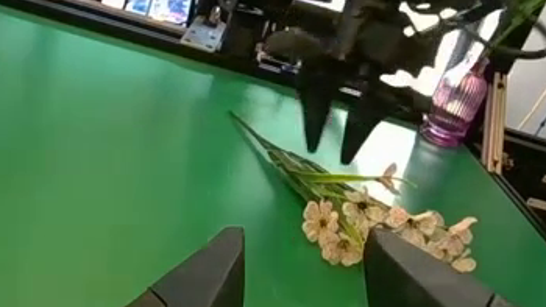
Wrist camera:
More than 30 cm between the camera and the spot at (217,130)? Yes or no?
yes
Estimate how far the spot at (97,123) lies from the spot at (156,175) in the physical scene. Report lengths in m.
About 0.096 m apart.
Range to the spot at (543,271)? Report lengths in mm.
Somewhere near 492 mm.
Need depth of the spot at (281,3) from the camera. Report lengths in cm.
Somewhere near 68.9 cm.
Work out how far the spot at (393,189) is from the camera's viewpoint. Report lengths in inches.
Maybe 21.7 in.
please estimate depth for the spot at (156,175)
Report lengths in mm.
It's 431 mm away.
